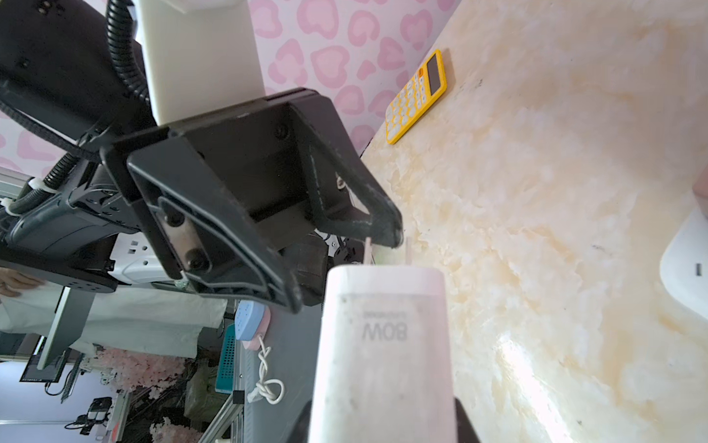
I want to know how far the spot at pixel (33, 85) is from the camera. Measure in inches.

6.8 inches.

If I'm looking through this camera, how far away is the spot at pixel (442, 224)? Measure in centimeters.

41.6 centimeters.

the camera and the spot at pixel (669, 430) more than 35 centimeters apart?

No.

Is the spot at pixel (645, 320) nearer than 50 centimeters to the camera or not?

Yes.

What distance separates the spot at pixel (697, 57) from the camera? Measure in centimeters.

23.9 centimeters.

